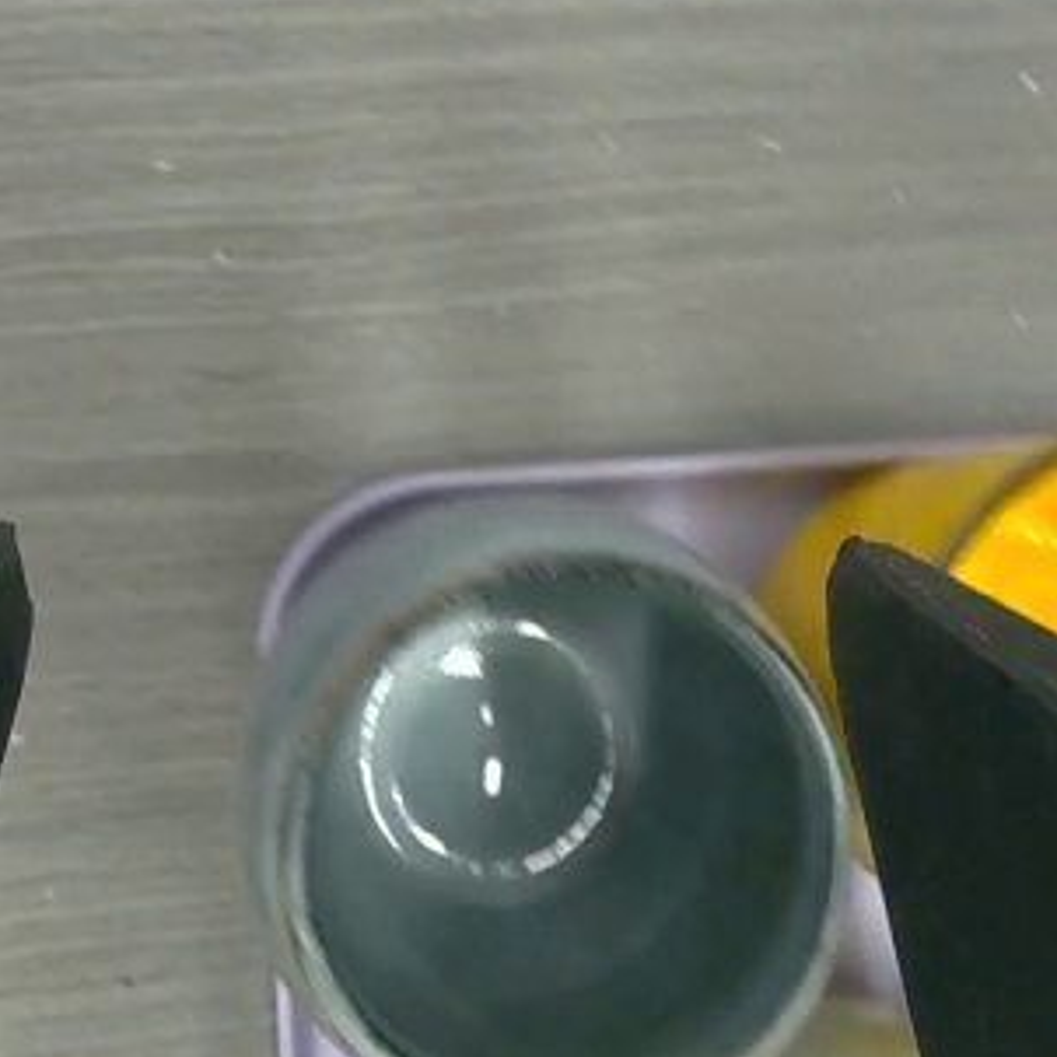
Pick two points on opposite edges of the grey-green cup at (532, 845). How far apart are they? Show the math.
True size ≈ 8.1 cm
Edges: (280, 975), (813, 702)
Size in the image = √((813 − 280)² + (975 − 702)²) = 599 px
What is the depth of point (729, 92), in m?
0.293
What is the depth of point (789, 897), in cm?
20.0
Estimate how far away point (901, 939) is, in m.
0.127
